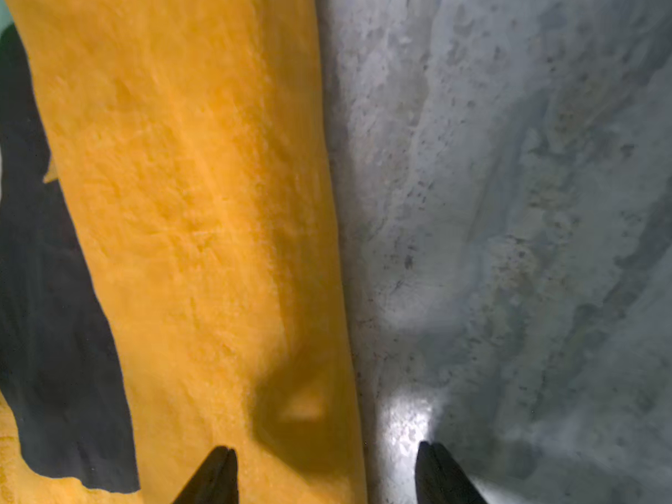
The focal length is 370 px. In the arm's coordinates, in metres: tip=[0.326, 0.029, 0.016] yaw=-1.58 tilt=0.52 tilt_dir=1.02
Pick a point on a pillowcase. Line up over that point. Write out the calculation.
Pillowcase: pixel (180, 215)
Going straight down, the gripper lands at: (326, 451)
Gap right in the picture ≈ -0.043 m
Gap up in the picture ≈ 0.059 m
Picture right, in the arm's axes = (cos(yaw), sin(yaw)) = (cos(-1.58), sin(-1.58)) = (-0.009, -1.000)
Picture up, in the arm's axes = (-sin(yaw), cos(yaw)) = (1.000, -0.009)
Move = gap right · picture right + gap up · picture up = -0.043 · (-0.009, -1.000) + 0.059 · (1.000, -0.009) = (0.059, 0.042) m
New position = tip + move = (0.326, 0.029) + (0.059, 0.042) = (0.385, 0.071) m
Distance to move = √(0.059² + 0.042²) = 0.072 m
Lined up before moving (within 0.02 m)? 0.072 ≥ 0.02, so no
